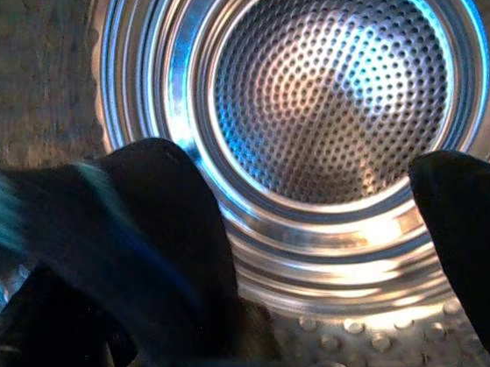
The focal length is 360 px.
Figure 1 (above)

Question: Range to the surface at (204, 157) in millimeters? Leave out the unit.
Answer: 512

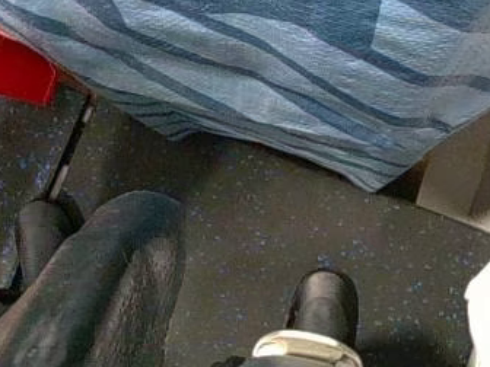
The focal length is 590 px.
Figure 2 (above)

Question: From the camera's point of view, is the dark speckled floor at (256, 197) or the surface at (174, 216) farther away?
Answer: dark speckled floor at (256, 197)

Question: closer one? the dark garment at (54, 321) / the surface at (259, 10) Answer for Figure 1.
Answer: dark garment at (54, 321)

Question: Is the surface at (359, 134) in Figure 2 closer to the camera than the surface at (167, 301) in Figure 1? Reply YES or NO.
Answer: NO.

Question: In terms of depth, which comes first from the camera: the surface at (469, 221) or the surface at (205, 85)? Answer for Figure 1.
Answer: surface at (469, 221)

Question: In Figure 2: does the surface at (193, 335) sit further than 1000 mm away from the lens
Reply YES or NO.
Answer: NO.

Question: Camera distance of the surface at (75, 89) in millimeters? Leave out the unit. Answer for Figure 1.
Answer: 426

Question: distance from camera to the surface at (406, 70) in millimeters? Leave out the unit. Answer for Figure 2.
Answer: 269

